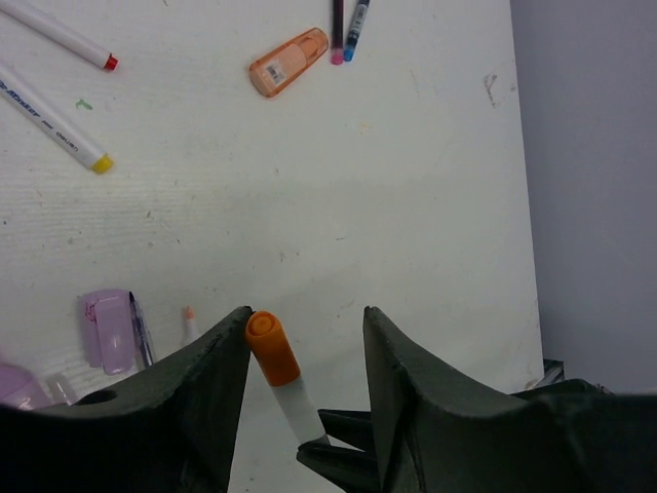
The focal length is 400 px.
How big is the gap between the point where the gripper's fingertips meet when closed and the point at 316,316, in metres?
0.183

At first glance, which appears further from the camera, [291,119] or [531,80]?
[531,80]

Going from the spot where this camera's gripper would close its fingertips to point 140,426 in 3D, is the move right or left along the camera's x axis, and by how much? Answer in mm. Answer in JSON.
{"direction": "left", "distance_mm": 19}

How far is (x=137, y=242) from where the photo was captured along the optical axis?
0.239 meters

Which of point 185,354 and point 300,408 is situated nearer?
point 185,354

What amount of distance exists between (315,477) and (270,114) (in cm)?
29.0

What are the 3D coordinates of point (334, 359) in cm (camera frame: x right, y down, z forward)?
(-0.1, 9.4, 33.9)

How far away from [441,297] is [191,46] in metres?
0.340

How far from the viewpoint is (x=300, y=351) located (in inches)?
12.45

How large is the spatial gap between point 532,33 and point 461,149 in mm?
302

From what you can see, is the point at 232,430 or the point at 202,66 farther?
the point at 202,66

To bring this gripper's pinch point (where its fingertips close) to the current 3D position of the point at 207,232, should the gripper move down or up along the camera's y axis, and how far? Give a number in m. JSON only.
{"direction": "up", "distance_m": 0.036}

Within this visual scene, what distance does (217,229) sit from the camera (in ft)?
0.896

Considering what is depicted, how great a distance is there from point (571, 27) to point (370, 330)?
66.8cm

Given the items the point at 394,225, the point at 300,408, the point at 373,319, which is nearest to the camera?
the point at 373,319

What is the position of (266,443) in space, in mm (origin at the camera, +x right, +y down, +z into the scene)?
(-50, 142, 293)

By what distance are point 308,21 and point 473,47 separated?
0.915 feet

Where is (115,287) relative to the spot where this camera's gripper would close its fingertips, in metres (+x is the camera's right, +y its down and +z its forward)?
(-0.119, -0.003, 0.082)

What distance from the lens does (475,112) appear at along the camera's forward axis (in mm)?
511

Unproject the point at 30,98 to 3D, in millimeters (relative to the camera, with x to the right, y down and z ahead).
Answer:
(-153, -76, 199)

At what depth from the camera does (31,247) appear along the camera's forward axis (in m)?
0.205

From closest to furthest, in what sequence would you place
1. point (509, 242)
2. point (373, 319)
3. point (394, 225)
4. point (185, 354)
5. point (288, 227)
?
point (185, 354)
point (373, 319)
point (288, 227)
point (394, 225)
point (509, 242)

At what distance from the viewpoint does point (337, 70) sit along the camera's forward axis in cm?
35.2

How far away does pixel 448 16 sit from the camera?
1.556 ft

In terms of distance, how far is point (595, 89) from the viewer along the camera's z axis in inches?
22.53

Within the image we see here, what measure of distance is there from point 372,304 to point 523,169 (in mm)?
379

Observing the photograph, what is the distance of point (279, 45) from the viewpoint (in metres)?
0.312
